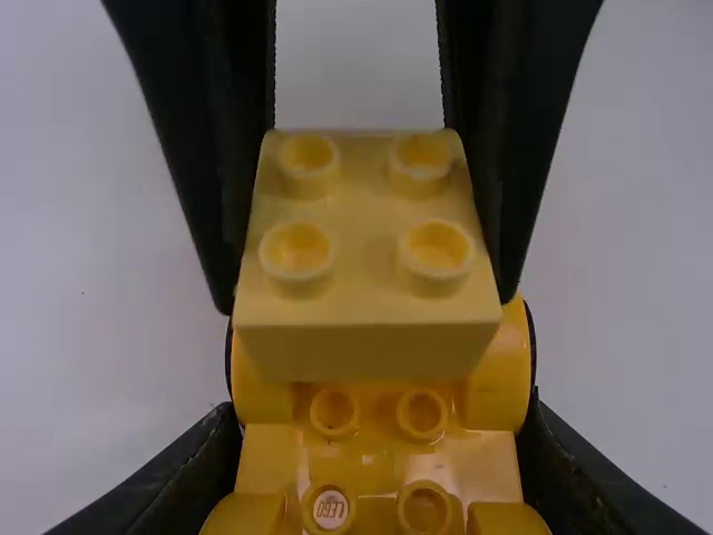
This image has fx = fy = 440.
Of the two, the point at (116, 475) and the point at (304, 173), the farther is the point at (116, 475).
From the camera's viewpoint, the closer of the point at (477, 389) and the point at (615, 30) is the point at (477, 389).
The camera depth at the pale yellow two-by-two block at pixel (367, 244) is 2.5 in.
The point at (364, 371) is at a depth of 2.7 in.
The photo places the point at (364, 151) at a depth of 2.8 in.
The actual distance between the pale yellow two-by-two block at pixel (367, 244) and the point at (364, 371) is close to 0.8 in.
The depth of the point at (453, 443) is 3.0 in.
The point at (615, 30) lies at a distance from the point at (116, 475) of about 9.6 in.
